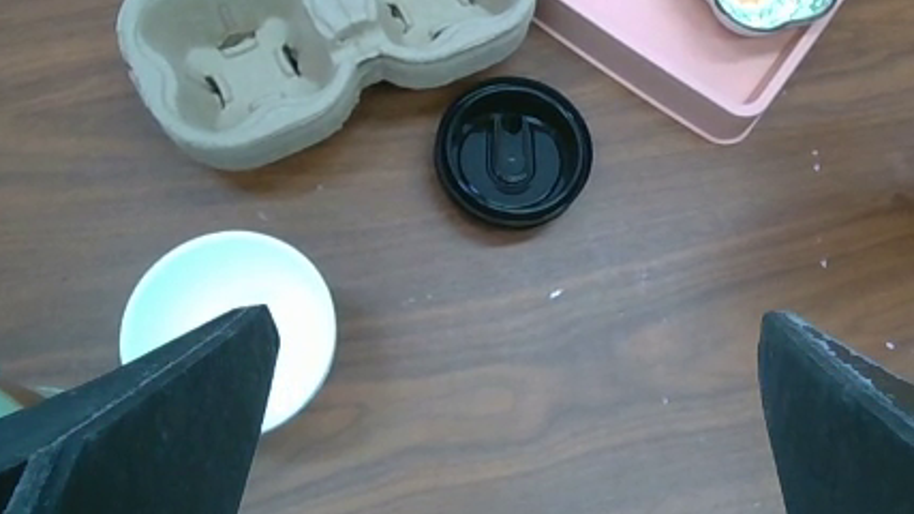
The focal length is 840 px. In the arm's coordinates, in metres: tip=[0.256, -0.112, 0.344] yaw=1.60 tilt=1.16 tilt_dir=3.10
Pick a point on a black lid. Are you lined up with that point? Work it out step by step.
Black lid: pixel (514, 146)
Where the gripper would land if lowered vertically: (443, 420)
Offset right in the picture ≈ 0.035 m
Offset up in the picture ≈ 0.155 m
Picture right, in the arm's axes = (cos(yaw), sin(yaw)) = (cos(1.60), sin(1.60)) = (-0.029, 1.000)
Picture up, in the arm's axes = (-sin(yaw), cos(yaw)) = (-1.000, -0.029)
Move = offset right × picture right + offset up × picture up = 0.035 × (-0.029, 1.000) + 0.155 × (-1.000, -0.029) = (-0.156, 0.031) m
New position = tip + move = (0.256, -0.112) + (-0.156, 0.031) = (0.100, -0.081) m
Length of the move = √((-0.156)² + 0.031²) = 0.159 m
Lined up (within 0.02 m)? 0.159 ≥ 0.02, so no
